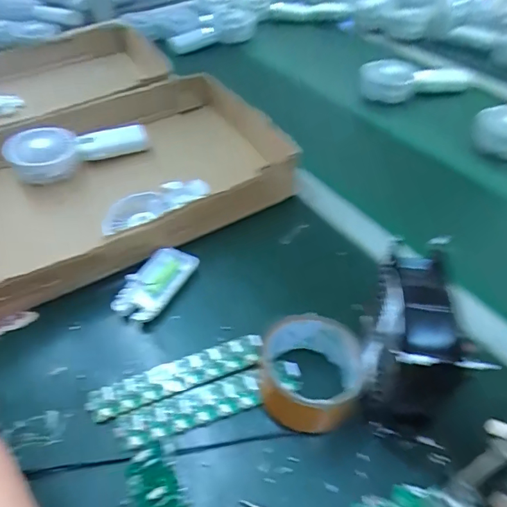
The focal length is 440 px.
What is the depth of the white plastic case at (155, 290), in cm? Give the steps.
Endpoints: (177, 249), (122, 316)
Actual size ≈ 9.5 cm
Size in pixels = √((177 − 122)² + (316 − 249)²) = 87 px
Depth = focal length × actual size ÷ size in pixels = 440 × 9.5 ÷ 87 = 48.0 cm
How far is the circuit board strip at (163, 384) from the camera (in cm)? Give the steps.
Endpoints: (87, 411), (261, 344)
Actual size ≈ 17.3 cm
Size in pixels = √((261 − 87)² + (411 − 344)²) = 186 px
Depth = focal length × actual size ÷ size in pixels = 440 × 17.3 ÷ 186 = 40.9 cm
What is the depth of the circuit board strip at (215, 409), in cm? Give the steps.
Endpoints: (118, 437), (300, 373)
Actual size ≈ 17.2 cm
Size in pixels = √((300 − 118)² + (437 − 373)²) = 193 px
Depth = focal length × actual size ÷ size in pixels = 440 × 17.2 ÷ 193 = 39.2 cm
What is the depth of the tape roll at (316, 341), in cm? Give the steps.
Endpoints: (310, 313), (310, 433)
Actual size ≈ 10.7 cm
Size in pixels = 433 − 313 = 120 px
Depth = focal length × actual size ÷ size in pixels = 440 × 10.7 ÷ 120 = 39.2 cm
